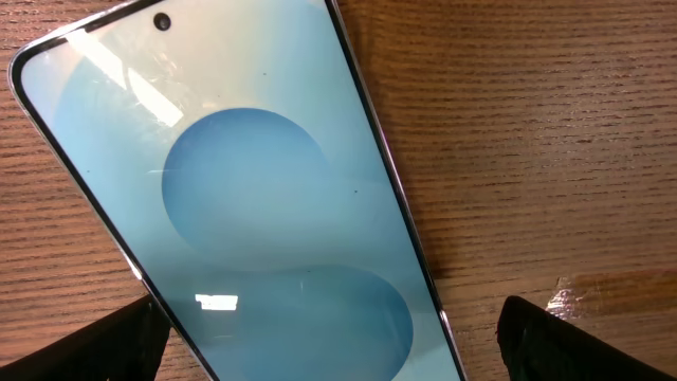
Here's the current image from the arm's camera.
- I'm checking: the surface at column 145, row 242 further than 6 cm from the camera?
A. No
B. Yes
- B. Yes
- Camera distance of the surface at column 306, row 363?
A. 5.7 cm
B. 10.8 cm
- B. 10.8 cm
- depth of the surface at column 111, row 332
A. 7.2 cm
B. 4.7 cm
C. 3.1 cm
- A. 7.2 cm
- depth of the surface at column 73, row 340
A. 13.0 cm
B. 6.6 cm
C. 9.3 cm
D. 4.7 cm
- B. 6.6 cm
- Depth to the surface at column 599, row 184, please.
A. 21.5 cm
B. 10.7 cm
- B. 10.7 cm
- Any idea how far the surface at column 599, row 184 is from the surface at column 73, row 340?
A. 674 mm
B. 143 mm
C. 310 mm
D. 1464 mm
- B. 143 mm
